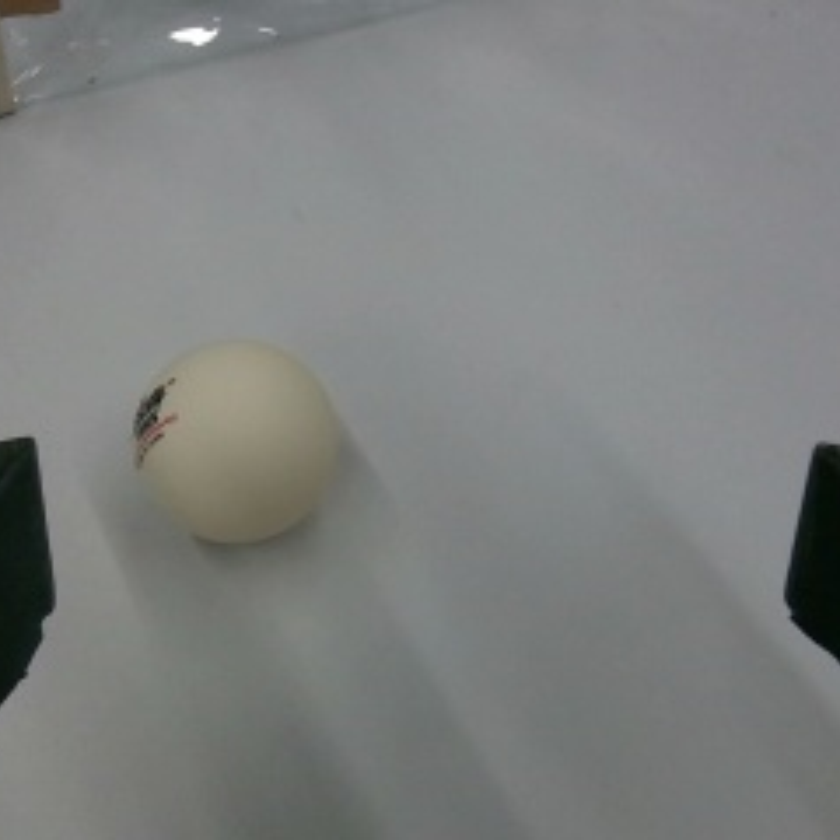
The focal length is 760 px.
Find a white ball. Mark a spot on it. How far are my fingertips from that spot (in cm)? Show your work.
Where the fingertips would meet: pixel (412, 463), depth: about 11.2 cm
White ball: pixel (236, 432), depth: about 13.2 cm
Ahead = object depth - fingertip depth = 13.2 - 11.2 = 2.0 cm
Right of the fingertips: about -2.9 cm
Down from the fingertips: about -0.4 cm
Straight-line distance = sqrt(ahead^2 + right^2 + down^2) = sqrt(2.0^2 + (-2.9)^2 + (-0.4)^2) = 3.5 cm
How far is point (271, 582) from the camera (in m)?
0.15
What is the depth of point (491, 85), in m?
0.25
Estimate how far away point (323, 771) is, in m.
0.14
